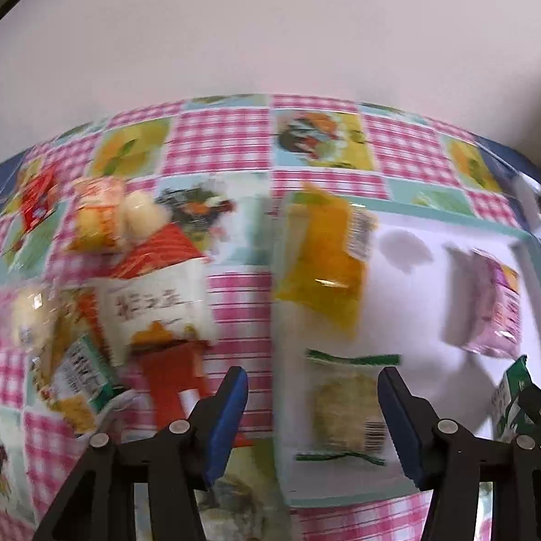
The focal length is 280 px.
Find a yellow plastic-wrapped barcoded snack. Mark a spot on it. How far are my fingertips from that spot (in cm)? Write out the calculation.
Where the fingertips would meet: pixel (310, 374), depth: about 13.1 cm
Yellow plastic-wrapped barcoded snack: pixel (326, 278), depth: about 17.2 cm
Ahead = object depth - fingertip depth = 17.2 - 13.1 = 4.1 cm
Right of the fingertips: about 1.0 cm
Down from the fingertips: about -4.9 cm
Distance = sqrt(ahead^2 + right^2 + down^2) = sqrt(4.1^2 + 1.0^2 + (-4.9)^2) = 6.5 cm
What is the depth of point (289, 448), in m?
0.16
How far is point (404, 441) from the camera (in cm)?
7.9
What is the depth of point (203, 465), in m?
0.06
